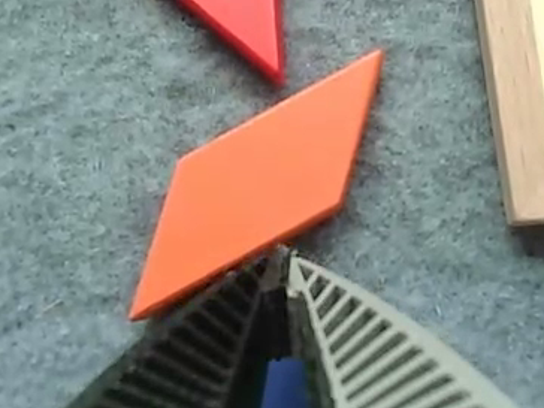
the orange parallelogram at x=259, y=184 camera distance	5.5 in.
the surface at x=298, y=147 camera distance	5.5 in.
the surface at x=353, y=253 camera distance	5.6 in.
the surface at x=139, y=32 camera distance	6.2 in.
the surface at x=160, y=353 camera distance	3.9 in.
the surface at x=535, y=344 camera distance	5.2 in.
